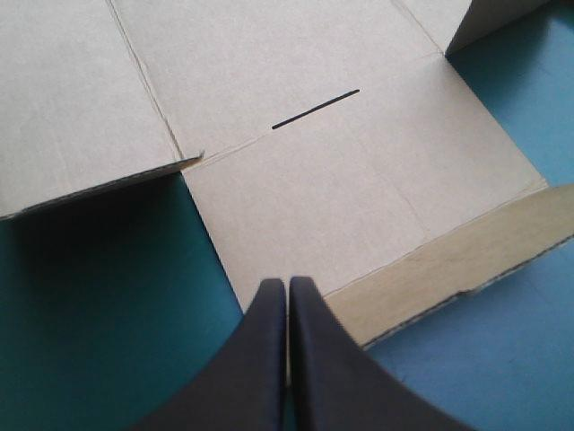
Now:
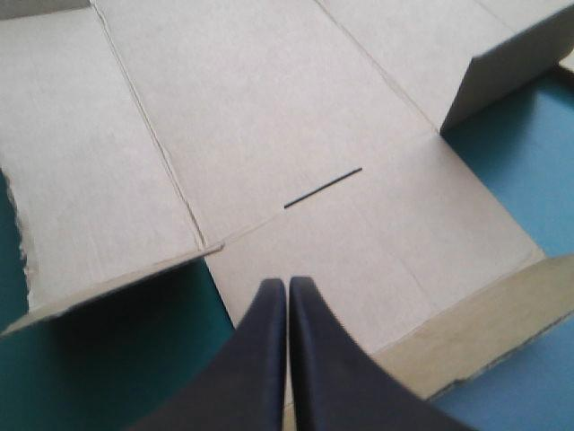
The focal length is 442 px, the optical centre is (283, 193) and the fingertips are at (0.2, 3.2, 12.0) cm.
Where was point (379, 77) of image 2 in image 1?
out of view
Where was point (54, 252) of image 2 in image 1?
[16, 164]
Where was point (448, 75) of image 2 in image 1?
out of view
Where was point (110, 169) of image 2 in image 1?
[80, 79]
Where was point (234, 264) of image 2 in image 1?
[216, 185]
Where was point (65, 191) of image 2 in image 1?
[29, 100]
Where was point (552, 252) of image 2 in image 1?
[555, 181]
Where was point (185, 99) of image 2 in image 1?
[165, 7]
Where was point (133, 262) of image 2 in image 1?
[104, 176]
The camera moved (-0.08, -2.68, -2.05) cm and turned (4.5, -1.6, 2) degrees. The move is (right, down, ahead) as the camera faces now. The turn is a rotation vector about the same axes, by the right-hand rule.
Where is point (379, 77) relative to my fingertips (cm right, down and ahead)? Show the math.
Match in image 1: out of view, so can't triangulate
Depth by eye ~ 32.7 cm
Right of the camera = (x - centre x) * depth / focal length = (379 - 283) * 32.7 / 442 = 7.1 cm
Down from the camera = (y - centre y) * depth / focal length = (77 - 193) * 32.7 / 442 = -8.6 cm
From the fingertips = (right, down, depth) - fingertips = (7.1, -8.6, 32.7) - (0.2, 3.2, 12.0) = (6.9, -11.8, 20.7) cm
Between the fingers? no
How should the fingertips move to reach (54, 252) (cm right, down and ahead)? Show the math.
Match in image 1: (16, 164)
Lens distortion: small
With the camera's turn undone = (16, 164) rotated by (-4.5, 1.6, -2) degrees = (33, 208)
Shift in y = 208 - 252 = -44 px
Pixels from centre = 208 - 193 = 15 px
Depth = (focal length * move down - pixels from centre * move ahead) / shift = (442 * (-2.68) - 15 * (-2.05)) / (-44) = (-1184.56 - (-30.75)) / (-44) = -1153.81 / (-44) = 26.2 cm
Right of the camera ~ -13.4 cm
Down from the camera ~ 3.5 cm
From the fingertips = (right, down, depth) - fingertips = (-13.4, 3.5, 26.2) - (0.2, 3.2, 12.0) = (-13.6, 0.3, 14.2) cm
Between the fingers? no
